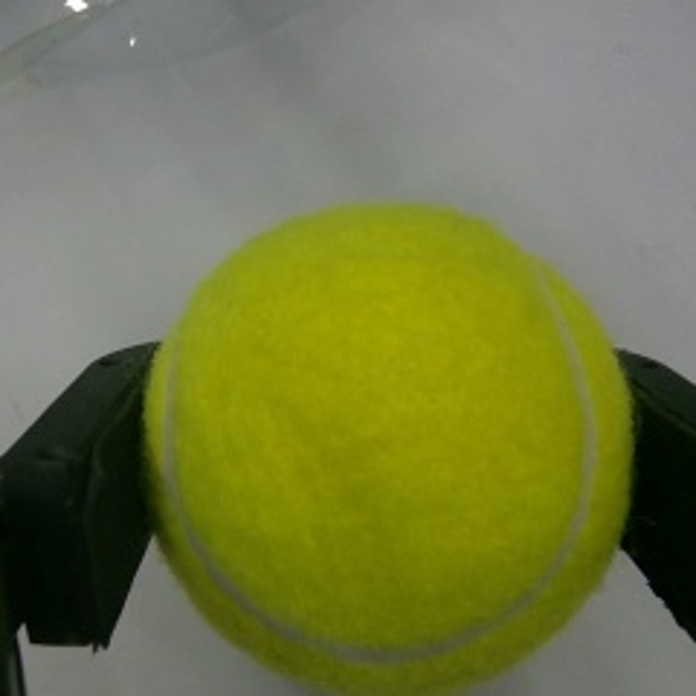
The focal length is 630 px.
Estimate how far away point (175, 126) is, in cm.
16.7
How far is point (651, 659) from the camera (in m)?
0.135
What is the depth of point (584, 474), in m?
0.073
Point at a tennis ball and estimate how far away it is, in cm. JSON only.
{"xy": [390, 401], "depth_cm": 6.9}
